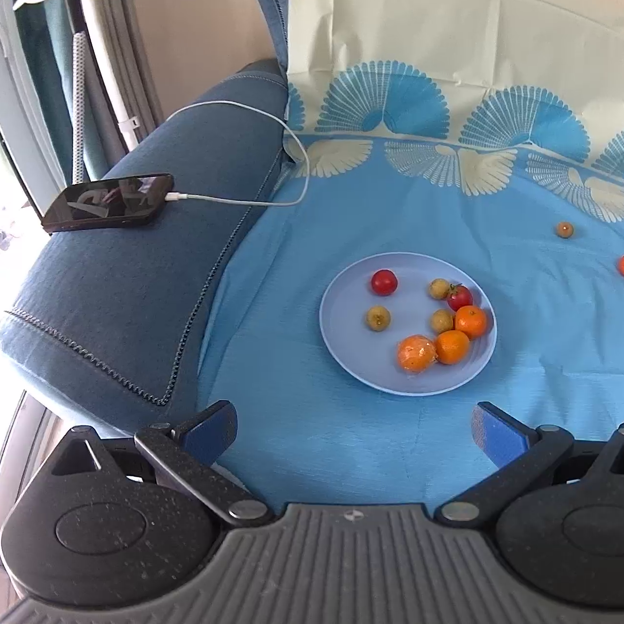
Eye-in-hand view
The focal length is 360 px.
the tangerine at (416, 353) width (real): 1.5 inches
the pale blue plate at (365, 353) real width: 7.7 inches
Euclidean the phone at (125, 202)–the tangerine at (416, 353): 13.2 inches
